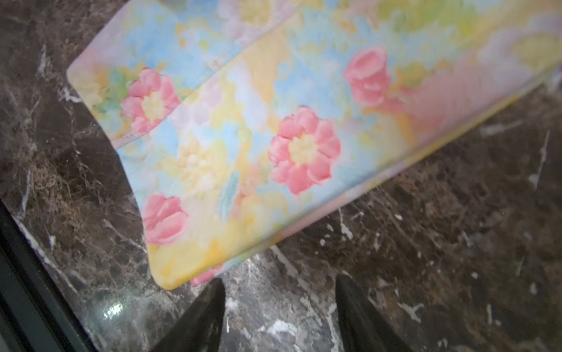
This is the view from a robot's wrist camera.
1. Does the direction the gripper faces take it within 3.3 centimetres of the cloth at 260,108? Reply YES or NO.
NO.
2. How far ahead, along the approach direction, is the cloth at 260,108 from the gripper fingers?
About 0.073 metres.
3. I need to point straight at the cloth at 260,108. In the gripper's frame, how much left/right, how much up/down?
Left 0.013 metres, up 0.067 metres.
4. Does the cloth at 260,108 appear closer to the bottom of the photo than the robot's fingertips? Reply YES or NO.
NO.
